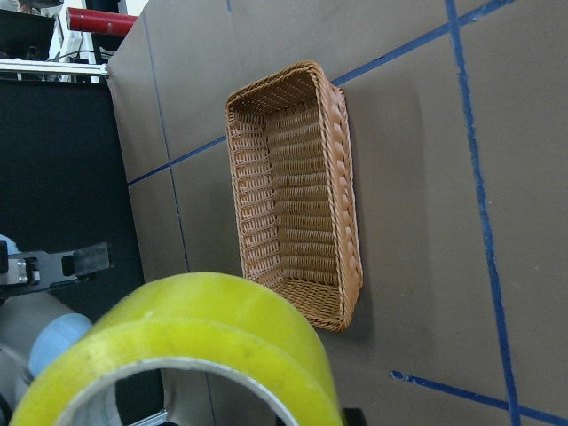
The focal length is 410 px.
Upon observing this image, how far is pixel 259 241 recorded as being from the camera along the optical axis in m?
0.696

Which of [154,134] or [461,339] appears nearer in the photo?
[461,339]

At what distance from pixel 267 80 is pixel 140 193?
849 millimetres

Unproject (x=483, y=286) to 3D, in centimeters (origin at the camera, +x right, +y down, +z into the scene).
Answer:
(20.8, 7.8, 43.0)

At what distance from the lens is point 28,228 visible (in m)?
1.268

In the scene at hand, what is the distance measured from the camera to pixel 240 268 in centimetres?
84.6

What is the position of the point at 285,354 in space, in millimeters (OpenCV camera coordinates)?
(0, 43, 124)

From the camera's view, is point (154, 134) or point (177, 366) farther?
point (154, 134)

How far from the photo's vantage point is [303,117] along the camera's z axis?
60.9cm

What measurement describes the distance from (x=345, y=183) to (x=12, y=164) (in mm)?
1162

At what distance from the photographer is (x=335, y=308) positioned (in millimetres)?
567

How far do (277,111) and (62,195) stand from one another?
3.204 ft

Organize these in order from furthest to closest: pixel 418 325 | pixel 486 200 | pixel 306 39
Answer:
pixel 306 39, pixel 418 325, pixel 486 200

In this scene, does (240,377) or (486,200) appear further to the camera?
(486,200)

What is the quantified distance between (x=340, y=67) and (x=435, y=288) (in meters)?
0.307

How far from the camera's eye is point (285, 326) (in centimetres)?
14.2

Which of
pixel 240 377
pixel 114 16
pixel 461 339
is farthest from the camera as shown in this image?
pixel 114 16

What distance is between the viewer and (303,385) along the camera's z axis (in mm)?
121

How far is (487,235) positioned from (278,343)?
358 mm

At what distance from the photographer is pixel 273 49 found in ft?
2.141

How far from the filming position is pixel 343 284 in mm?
511

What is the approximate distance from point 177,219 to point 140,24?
523mm

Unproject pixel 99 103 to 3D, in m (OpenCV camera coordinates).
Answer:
(-0.630, -0.368, 1.394)
